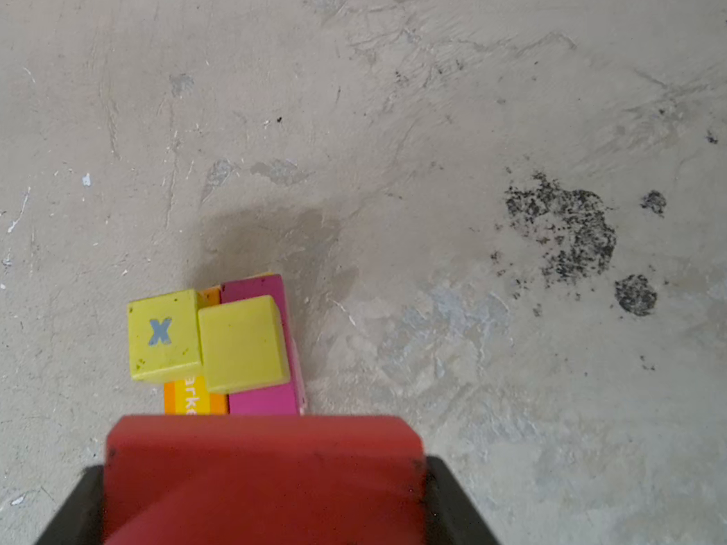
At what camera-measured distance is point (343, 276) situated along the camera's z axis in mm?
260

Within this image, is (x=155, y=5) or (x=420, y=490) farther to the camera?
(x=155, y=5)

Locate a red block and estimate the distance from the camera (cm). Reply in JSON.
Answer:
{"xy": [263, 520], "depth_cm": 8.1}

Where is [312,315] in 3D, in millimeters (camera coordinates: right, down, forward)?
(-29, 21, 254)

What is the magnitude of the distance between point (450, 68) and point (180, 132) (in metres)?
0.170

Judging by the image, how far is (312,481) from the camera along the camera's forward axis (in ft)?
0.275

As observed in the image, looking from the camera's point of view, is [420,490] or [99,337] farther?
[99,337]

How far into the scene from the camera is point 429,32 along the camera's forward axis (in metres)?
0.301

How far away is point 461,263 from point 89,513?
21.7cm

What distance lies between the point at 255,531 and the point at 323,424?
20 millimetres

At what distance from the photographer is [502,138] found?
28.5 centimetres

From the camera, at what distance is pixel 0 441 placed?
225 mm

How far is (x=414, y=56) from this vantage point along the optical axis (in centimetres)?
29.6

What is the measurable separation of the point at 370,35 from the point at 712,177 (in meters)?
0.194

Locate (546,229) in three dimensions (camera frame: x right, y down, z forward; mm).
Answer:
(91, -23, 274)

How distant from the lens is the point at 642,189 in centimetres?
28.3

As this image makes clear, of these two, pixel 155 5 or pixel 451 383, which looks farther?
pixel 155 5

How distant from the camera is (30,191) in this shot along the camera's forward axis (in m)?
0.258
